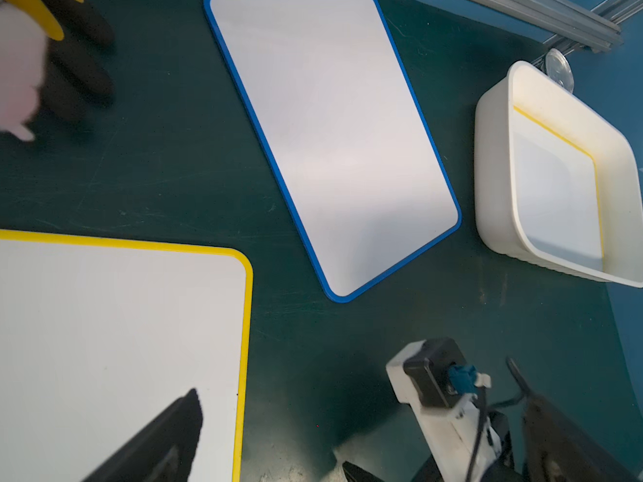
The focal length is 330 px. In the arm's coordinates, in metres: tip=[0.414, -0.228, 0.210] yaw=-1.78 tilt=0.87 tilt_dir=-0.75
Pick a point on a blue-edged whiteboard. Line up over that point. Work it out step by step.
Blue-edged whiteboard: at (305, 40)
Spot straight below the gripper: (233, 336)
Gap right in the picture ≈ 0.047 m
Gap up in the picture ≈ 0.266 m
Picture right, in the arm's axes = (cos(yaw), sin(yaw)) = (cos(-1.78), sin(-1.78)) = (-0.208, -0.978)
Picture up, in the arm's axes = (-sin(yaw), cos(yaw)) = (0.978, -0.208)
Move = gap right × picture right + gap up × picture up = 0.047 × (-0.208, -0.978) + 0.266 × (0.978, -0.208) = (0.250, -0.101) m
Goal = tip + move = (0.414, -0.228) + (0.250, -0.101) = (0.664, -0.329) m
Length of the move = √(0.250² + (-0.101)²) = 0.270 m
Lined up before the move (within 0.02 m)? 0.270 ≥ 0.02, so no
